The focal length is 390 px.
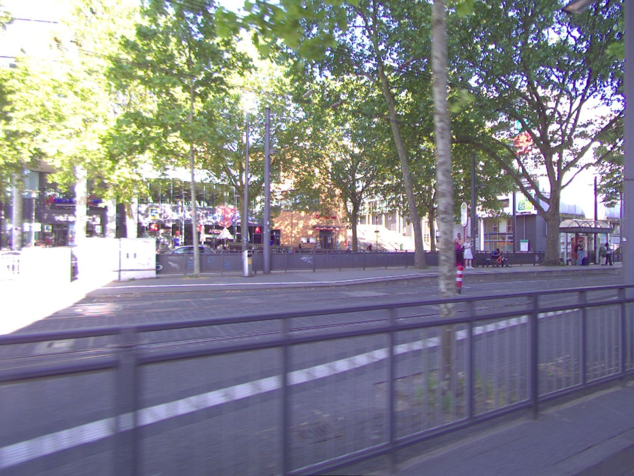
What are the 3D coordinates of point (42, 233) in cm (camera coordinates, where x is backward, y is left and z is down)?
(-4787, 3218, -47)

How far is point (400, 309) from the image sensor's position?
850cm

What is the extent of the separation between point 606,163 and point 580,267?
23302mm

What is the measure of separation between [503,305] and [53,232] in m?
52.9

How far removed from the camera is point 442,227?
11.0 feet

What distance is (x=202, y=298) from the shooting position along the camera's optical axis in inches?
405

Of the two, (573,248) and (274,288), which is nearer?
(274,288)

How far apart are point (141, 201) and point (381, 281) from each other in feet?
162

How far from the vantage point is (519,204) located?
2407 inches

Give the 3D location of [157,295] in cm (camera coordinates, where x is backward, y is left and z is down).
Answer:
(-1063, 422, 148)

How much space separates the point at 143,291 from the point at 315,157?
82.3ft

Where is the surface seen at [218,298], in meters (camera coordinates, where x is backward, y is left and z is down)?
(-10.27, 2.52, 1.50)

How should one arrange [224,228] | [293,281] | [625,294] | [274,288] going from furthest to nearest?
[224,228], [293,281], [274,288], [625,294]

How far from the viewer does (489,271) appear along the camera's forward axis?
55.4ft

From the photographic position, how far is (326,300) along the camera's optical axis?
9843 millimetres

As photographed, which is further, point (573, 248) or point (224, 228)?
point (224, 228)

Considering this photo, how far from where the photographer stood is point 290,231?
2411 inches

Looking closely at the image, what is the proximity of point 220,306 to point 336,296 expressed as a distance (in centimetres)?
328

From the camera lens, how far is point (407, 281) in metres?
14.8

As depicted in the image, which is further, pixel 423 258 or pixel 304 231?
pixel 304 231

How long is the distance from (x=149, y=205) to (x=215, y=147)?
43100mm

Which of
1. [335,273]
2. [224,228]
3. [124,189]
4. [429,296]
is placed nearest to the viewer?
[429,296]

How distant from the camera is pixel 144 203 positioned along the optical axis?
55548 millimetres
